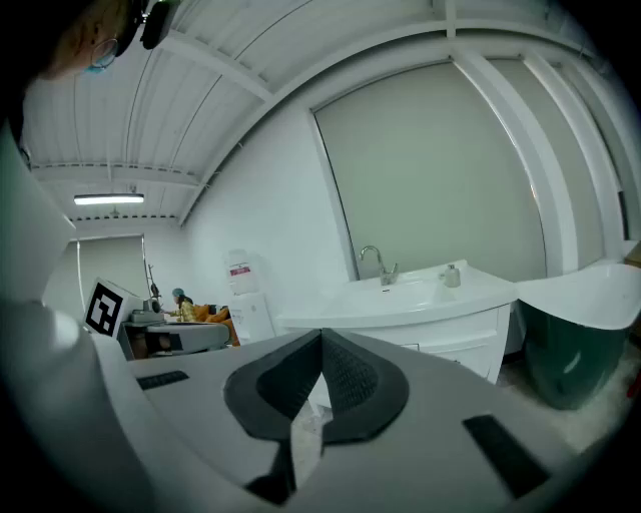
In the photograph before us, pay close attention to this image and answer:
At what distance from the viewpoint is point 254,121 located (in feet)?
4.30

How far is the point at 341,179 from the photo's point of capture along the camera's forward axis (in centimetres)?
119.2

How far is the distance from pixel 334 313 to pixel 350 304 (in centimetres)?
17.7

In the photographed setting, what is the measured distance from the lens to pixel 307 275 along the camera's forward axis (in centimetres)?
124.1

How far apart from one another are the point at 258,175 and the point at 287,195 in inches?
20.91

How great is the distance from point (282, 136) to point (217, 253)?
5.984 feet

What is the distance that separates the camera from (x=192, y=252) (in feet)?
8.80

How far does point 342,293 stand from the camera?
100.2 cm

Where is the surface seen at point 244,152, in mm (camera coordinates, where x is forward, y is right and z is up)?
(1578, -969, 1297)

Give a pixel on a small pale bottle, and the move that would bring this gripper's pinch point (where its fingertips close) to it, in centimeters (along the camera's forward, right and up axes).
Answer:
(454, 275), offset (44.3, 60.3, -3.6)

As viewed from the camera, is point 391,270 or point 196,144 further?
point 196,144

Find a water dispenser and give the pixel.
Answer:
(246, 300)

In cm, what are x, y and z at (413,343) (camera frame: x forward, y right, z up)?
(45.3, 33.1, -31.8)

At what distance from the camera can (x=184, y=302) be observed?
1708mm

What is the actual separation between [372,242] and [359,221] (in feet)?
0.64

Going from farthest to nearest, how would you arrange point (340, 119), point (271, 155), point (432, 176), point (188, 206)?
point (188, 206) → point (271, 155) → point (340, 119) → point (432, 176)

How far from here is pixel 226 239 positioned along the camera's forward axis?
184.8 centimetres

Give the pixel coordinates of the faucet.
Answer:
(386, 276)

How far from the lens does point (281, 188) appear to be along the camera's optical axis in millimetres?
1301
